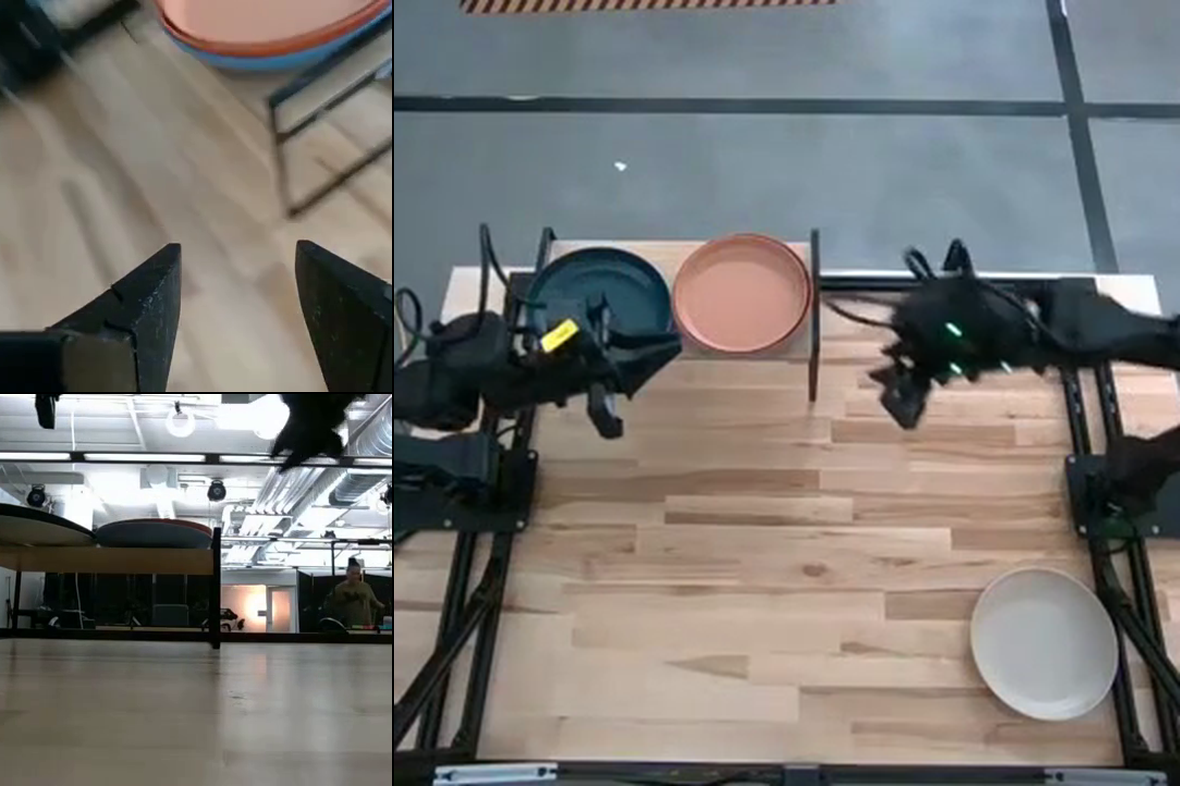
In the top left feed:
left-right and up-down from the gripper's centerline to the sky blue plate at [287, 57]	right: 40 millimetres, up: 60 millimetres
the sky blue plate at [287, 57] camera depth	223 millimetres
